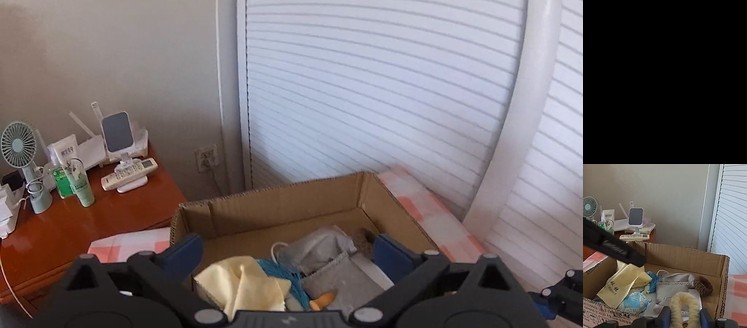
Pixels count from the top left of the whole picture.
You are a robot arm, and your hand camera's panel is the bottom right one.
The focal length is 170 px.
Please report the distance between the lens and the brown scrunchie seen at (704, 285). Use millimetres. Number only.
353
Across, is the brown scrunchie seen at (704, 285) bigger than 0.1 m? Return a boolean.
false
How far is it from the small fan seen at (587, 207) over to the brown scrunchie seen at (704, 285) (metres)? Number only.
0.694
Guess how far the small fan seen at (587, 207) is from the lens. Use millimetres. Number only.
672
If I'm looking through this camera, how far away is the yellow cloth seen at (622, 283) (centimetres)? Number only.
31.7
